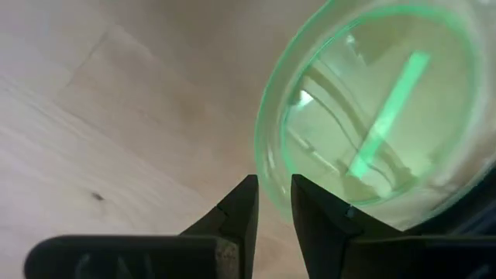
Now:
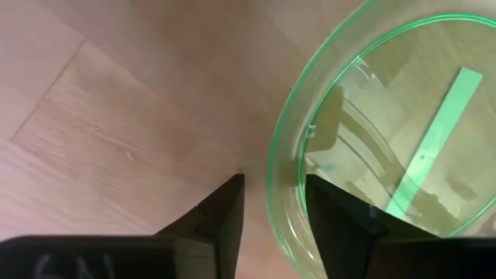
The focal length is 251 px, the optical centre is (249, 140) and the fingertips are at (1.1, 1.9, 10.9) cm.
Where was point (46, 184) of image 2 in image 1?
[82, 139]
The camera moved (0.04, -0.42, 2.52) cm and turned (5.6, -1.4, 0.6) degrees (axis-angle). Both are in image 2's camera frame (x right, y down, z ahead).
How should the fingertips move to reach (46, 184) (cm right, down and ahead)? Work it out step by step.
Match in image 1: (82, 139)
Lens distortion: small
With the camera's turn undone = (82, 139) rotated by (-5.6, 1.4, -0.6) degrees = (90, 165)
Shift in x = 90 − 46 = 44 px
Pixels from centre = 90 − 249 = -159 px
Depth = (focal length × move right − pixels from centre × move ahead) ÷ shift = (251 × 0.04 − (-159) × 2.52) ÷ 44 = (10.04 − (-400.68)) ÷ 44 = 410.72 ÷ 44 = 9.3 cm
Right of the camera ≈ -7.7 cm
Down from the camera ≈ 1.7 cm
Offset = (right, down, depth) − fingertips = (-7.7, 1.7, 9.3) − (1.1, 1.9, 10.9) = (-8.8, -0.2, -1.6) cm
Would the fingertips close on that exact spot? no
